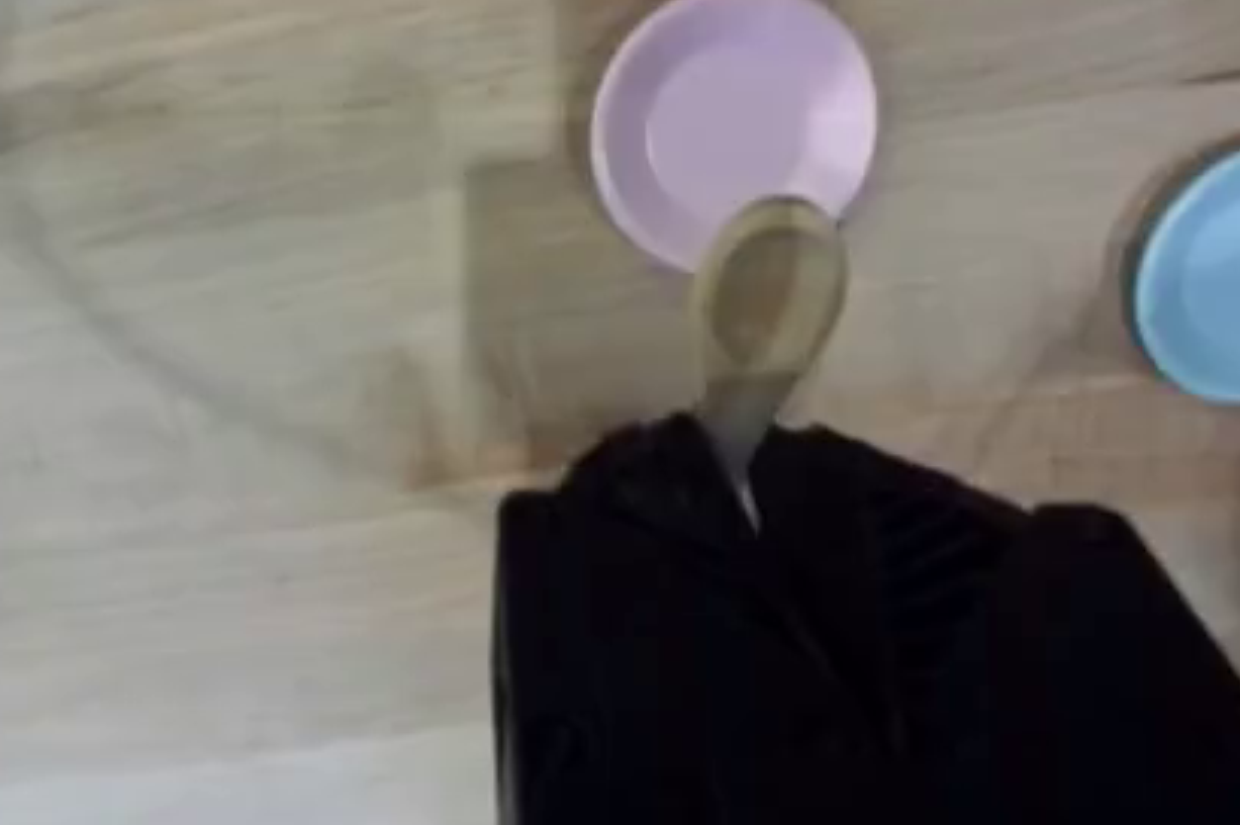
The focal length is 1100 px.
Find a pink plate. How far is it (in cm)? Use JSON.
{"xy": [735, 101], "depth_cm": 30.6}
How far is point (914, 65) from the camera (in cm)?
31.2
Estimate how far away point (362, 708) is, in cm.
37.8
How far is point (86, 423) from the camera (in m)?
0.341
